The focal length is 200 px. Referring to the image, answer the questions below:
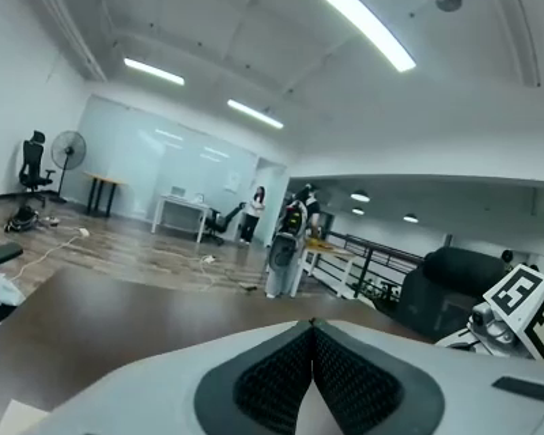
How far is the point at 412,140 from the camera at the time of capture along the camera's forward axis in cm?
253.5

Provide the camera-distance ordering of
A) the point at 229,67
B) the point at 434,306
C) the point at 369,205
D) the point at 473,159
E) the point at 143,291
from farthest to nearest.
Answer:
the point at 369,205, the point at 229,67, the point at 473,159, the point at 434,306, the point at 143,291

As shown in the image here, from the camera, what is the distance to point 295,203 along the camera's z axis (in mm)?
2390

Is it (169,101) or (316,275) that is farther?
(169,101)

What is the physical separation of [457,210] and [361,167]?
3.317 meters

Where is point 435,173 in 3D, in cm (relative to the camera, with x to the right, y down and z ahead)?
(212.0, -60.0, 214.8)

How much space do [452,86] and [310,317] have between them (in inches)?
139.83

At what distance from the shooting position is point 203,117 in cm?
467.4

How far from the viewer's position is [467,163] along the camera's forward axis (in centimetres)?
177.6

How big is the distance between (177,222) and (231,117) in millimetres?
2862

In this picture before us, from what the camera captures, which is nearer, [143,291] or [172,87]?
[143,291]

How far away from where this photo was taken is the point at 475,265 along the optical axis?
55.4cm

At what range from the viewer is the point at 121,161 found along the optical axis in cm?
408.4

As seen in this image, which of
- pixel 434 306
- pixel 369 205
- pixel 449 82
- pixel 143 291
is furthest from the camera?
pixel 369 205

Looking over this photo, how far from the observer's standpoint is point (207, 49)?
349.0 centimetres

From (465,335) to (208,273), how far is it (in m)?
2.908

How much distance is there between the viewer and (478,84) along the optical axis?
1620 millimetres

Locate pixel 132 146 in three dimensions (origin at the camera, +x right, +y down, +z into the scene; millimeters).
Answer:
(-3143, -1568, 4151)

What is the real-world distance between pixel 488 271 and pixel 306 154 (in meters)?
5.135

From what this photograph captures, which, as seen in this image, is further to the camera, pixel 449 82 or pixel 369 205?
pixel 369 205

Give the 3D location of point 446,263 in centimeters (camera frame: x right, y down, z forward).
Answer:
(72.2, 19.4, 66.2)

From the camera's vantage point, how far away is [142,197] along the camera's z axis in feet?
14.256

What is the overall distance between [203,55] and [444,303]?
16.637 ft
